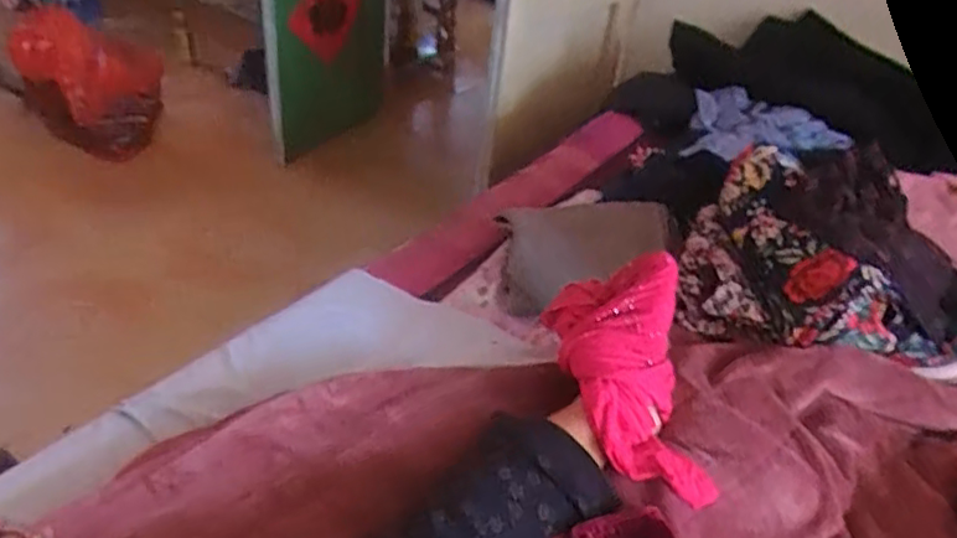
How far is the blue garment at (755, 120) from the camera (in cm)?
140.4
